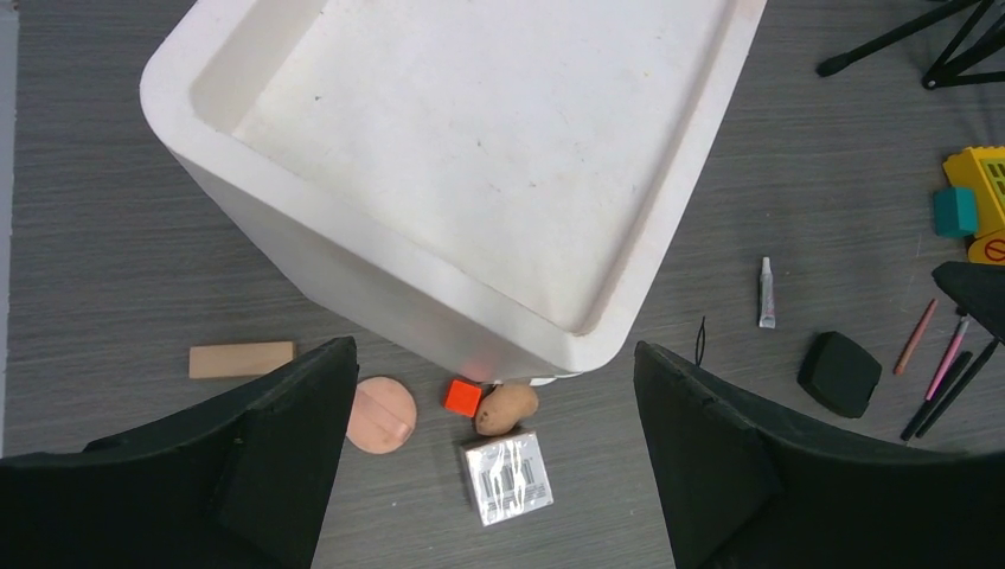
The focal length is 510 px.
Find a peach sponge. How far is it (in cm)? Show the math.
Position in the image: (383, 415)
Edges: (375, 453), (392, 380)
Size in the image = √((392 - 375)² + (453 - 380)²) = 75 px
Actual size ≈ 5.8 cm
Depth = focal length · actual size / size in the image = 510 · 5.8 / 75 = 39.4 cm
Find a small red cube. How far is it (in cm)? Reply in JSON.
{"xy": [463, 397], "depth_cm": 41.2}
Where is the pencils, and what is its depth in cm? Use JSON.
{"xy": [936, 379], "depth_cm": 53.2}
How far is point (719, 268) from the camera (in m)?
0.51
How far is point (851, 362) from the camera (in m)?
0.50
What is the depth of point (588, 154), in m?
0.24
